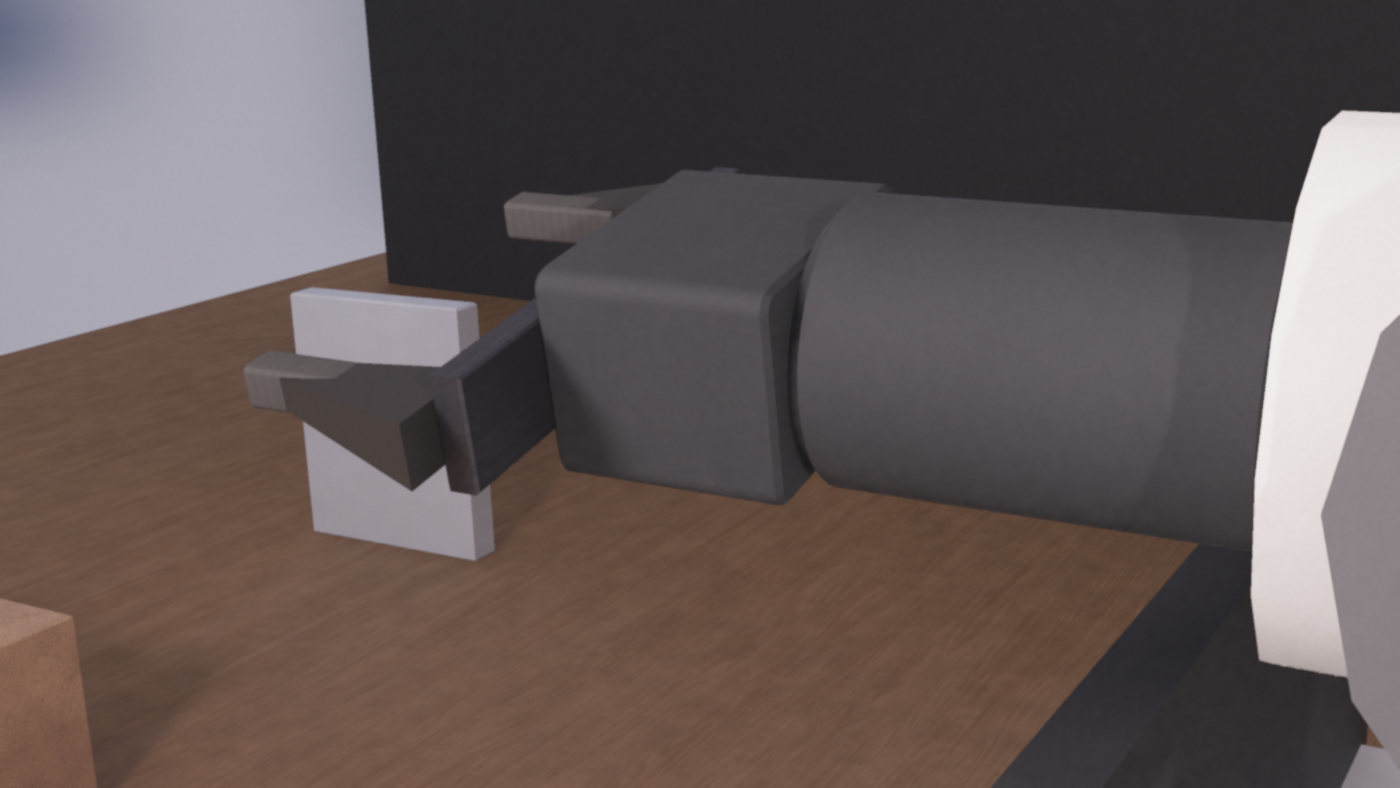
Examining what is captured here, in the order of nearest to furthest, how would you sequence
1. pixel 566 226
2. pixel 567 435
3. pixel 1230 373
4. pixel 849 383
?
1. pixel 1230 373
2. pixel 849 383
3. pixel 567 435
4. pixel 566 226

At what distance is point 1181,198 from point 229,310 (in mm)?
2733

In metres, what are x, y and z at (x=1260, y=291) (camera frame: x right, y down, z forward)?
(0.077, -0.014, 0.240)

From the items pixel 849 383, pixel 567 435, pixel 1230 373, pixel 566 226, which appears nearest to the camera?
pixel 1230 373

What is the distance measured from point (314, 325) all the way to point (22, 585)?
2.143 feet

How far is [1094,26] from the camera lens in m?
3.824

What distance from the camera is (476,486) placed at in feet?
0.897

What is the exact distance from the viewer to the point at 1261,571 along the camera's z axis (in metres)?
0.228

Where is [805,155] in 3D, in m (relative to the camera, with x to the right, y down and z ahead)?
(0.264, -0.597, 4.348)

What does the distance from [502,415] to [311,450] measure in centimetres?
288.9

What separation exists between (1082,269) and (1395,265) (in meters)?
0.046

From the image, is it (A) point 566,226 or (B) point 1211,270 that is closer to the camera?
(B) point 1211,270

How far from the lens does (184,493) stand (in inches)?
133.35

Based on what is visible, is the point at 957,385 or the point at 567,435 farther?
the point at 567,435

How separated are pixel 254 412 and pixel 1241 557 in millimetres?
3669

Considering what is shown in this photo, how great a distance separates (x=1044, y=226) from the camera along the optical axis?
0.260 meters

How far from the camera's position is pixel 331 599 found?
2.815 m

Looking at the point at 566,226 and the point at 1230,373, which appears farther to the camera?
the point at 566,226

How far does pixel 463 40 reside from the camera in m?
4.939

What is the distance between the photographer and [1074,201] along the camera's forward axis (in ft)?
12.955

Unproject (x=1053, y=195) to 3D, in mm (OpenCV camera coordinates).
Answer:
(809, -454, 3976)

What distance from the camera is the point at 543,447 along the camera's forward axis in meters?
3.596

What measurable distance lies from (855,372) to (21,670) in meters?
1.976
